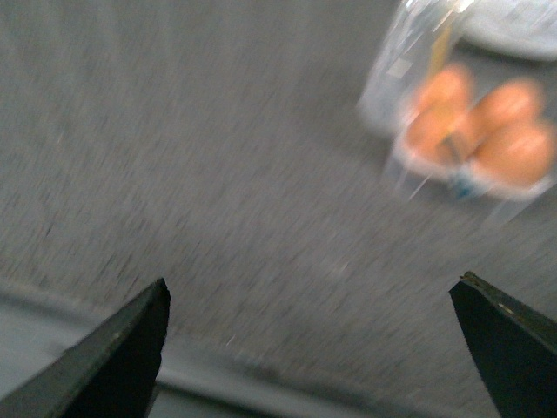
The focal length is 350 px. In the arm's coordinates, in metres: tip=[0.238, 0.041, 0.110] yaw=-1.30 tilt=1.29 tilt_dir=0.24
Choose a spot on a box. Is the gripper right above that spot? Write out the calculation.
Box: at (462, 131)
Going straight down, the gripper lands at: (273, 386)
Offset right in the image ≈ 0.103 m
Offset up in the image ≈ 0.125 m
Image right, in the arm's axes = (cos(yaw), sin(yaw)) = (cos(-1.30), sin(-1.30)) = (0.267, -0.964)
Image up, in the arm's axes = (-sin(yaw), cos(yaw)) = (0.964, 0.267)
Move = offset right × image right + offset up × image up = 0.103 × (0.267, -0.964) + 0.125 × (0.964, 0.267) = (0.148, -0.066) m
New position = tip + move = (0.238, 0.041) + (0.148, -0.066) = (0.386, -0.025) m
Distance to move = √(0.148² + (-0.066)²) = 0.162 m
Lined up (within 0.02 m)? 0.162 ≥ 0.02, so no
